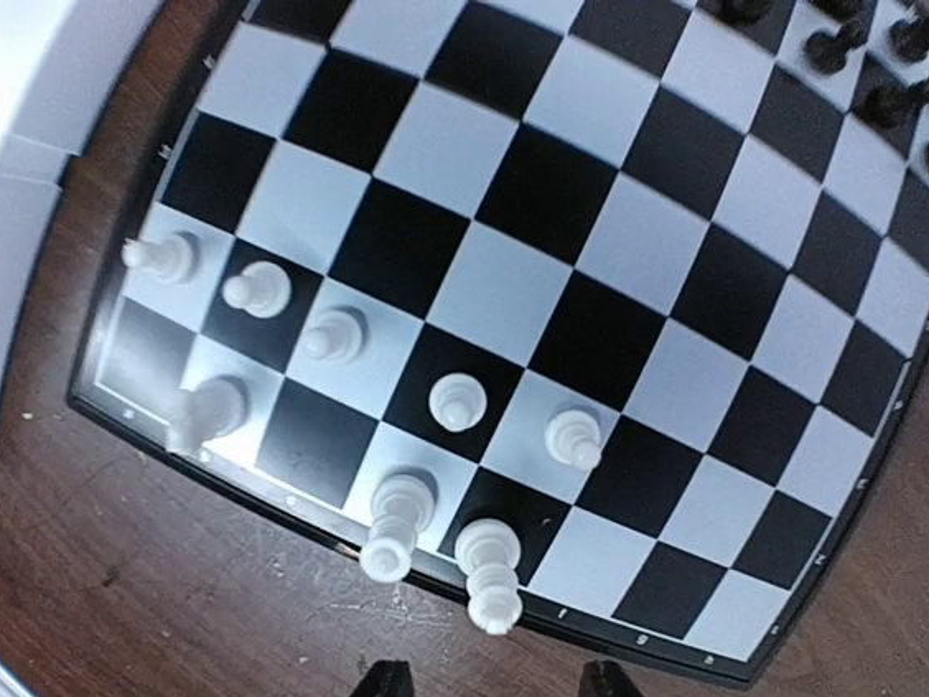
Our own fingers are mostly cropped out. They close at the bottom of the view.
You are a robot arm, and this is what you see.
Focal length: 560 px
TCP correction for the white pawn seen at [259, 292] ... Left by 6.4 cm and up by 5.4 cm
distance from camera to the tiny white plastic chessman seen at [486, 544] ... 15.9 cm
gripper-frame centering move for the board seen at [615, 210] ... Right by 3.5 cm and up by 7.3 cm
